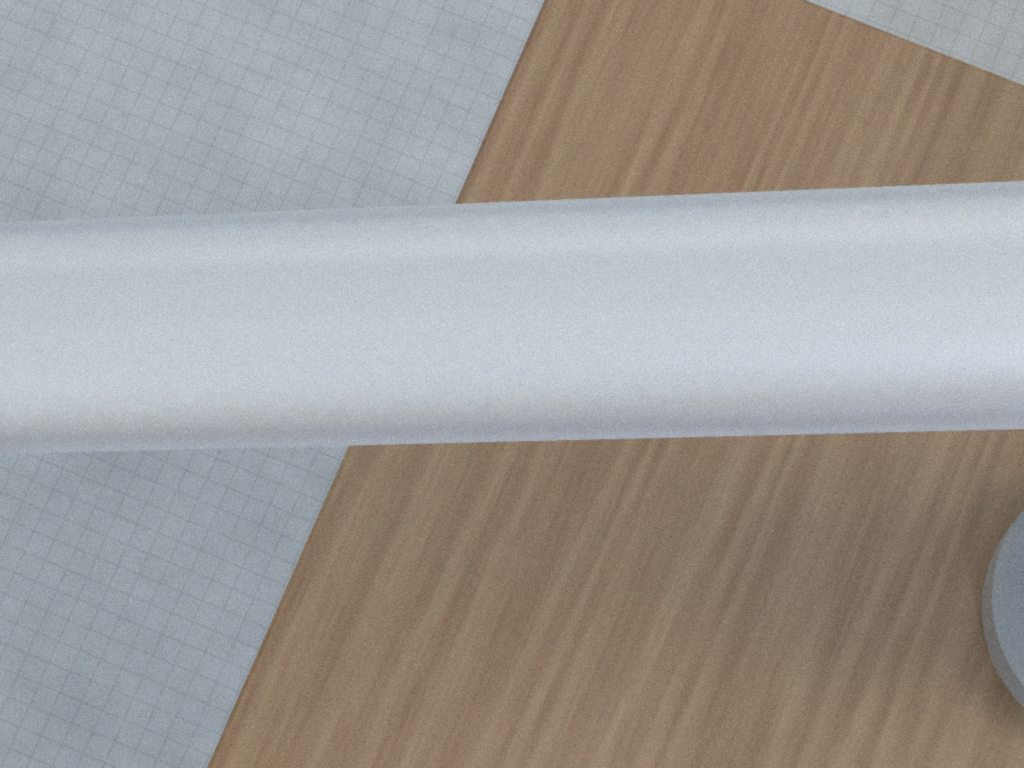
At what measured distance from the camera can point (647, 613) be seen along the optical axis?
130.5cm

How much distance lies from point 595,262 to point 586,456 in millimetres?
496

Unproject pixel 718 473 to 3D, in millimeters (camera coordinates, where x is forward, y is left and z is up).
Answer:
(1319, -88, -38)

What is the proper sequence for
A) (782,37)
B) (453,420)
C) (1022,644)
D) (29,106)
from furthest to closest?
(29,106) → (782,37) → (1022,644) → (453,420)

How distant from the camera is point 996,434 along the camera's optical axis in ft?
4.34

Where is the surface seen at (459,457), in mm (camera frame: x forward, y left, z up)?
(1320, 22, -31)

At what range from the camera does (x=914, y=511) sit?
1.32 meters

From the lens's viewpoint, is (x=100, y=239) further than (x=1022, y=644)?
No

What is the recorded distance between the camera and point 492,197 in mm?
1348

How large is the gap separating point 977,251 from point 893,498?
0.52 meters

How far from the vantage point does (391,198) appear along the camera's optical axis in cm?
226.6

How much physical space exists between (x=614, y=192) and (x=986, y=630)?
0.810 ft

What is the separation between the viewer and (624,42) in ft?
4.48

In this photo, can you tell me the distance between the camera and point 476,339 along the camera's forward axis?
0.83 meters

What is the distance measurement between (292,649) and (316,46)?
41.67 inches

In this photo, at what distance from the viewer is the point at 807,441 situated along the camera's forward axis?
1.32 metres

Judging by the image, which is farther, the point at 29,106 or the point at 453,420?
the point at 29,106

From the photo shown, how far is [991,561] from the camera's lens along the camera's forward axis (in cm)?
130.0

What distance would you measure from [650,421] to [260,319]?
0.11 m

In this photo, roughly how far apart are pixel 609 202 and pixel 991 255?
10.7 centimetres

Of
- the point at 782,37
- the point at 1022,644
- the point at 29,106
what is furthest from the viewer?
the point at 29,106

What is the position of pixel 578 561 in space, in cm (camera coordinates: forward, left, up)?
(131.0, -2.8, -7.5)
